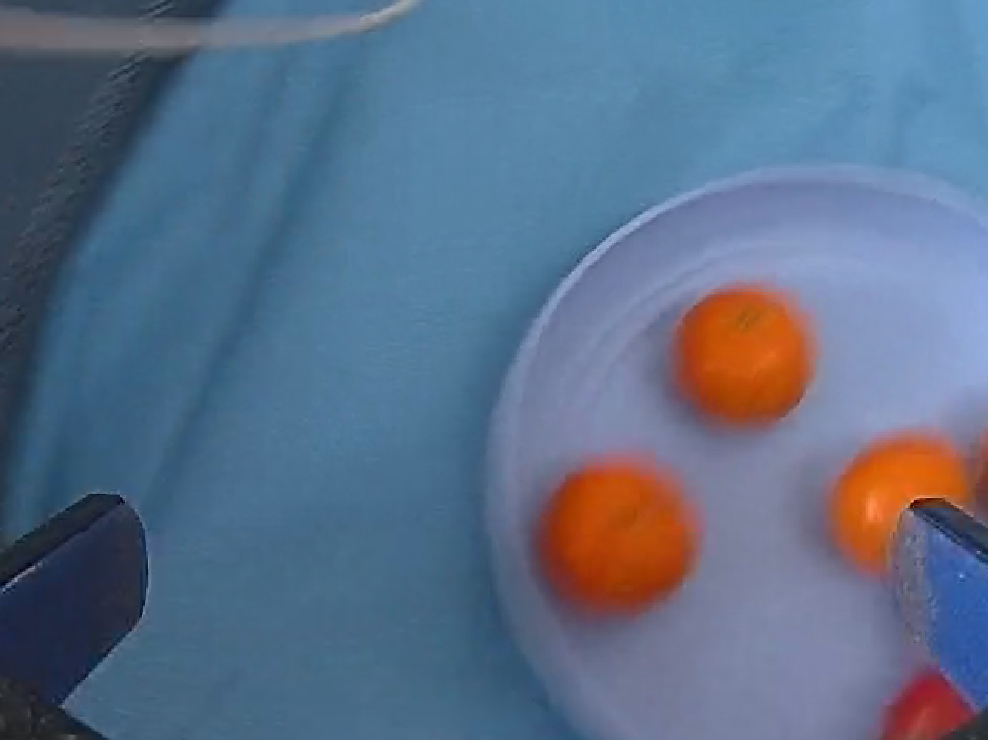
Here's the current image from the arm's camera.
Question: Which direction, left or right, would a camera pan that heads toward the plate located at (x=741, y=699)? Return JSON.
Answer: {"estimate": "right"}

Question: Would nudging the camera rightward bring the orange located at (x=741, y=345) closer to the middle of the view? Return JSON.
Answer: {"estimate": "yes"}

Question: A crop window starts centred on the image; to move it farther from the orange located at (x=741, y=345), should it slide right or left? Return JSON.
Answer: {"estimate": "left"}

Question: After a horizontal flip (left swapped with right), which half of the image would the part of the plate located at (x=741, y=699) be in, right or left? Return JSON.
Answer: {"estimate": "left"}

